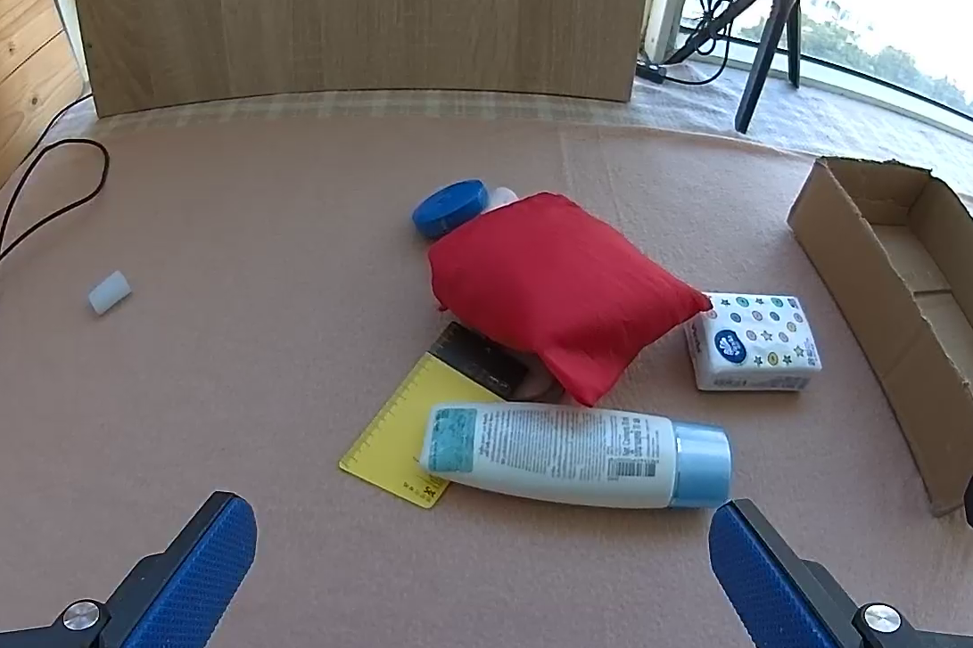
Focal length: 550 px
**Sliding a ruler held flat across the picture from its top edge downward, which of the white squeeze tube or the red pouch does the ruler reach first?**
The red pouch

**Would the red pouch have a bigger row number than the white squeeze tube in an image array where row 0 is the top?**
No

